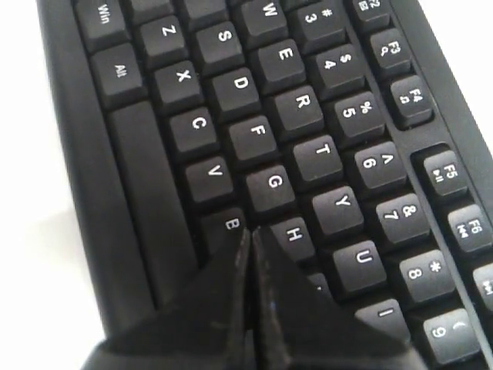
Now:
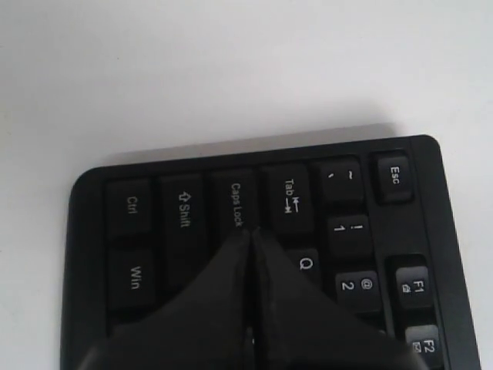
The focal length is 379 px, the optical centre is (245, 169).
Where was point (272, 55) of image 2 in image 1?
out of view
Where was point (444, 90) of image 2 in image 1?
out of view
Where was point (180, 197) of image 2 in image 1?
out of view
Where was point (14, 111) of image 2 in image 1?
out of view
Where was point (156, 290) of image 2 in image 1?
[126, 22]
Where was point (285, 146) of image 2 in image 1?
out of view
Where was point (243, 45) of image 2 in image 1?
out of view
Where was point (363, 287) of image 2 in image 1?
out of view
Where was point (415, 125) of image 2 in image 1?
out of view
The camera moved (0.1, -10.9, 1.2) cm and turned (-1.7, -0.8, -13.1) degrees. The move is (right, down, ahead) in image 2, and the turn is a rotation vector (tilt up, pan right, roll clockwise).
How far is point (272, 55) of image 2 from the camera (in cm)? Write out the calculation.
Same point in image 1: out of view, so can't triangulate
Depth by eye ~ 16.5 cm
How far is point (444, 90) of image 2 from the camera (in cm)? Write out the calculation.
Same point in image 1: out of view, so can't triangulate
Depth by eye ~ 16.2 cm
